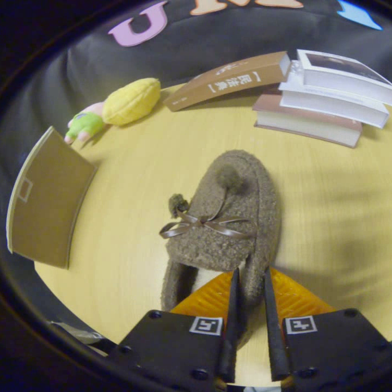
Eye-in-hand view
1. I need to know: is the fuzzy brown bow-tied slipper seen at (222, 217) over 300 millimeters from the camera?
No
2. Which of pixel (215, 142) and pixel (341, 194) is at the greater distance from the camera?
pixel (215, 142)
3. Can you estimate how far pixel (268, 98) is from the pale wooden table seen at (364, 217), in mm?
253
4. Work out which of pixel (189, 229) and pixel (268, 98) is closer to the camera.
pixel (189, 229)
